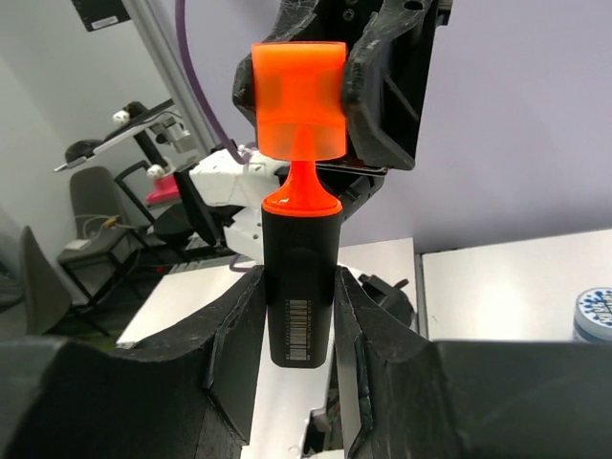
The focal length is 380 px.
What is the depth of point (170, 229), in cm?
161.6
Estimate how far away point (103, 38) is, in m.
1.959
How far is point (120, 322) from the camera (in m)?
2.234
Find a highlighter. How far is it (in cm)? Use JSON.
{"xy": [298, 76], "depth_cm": 9.9}
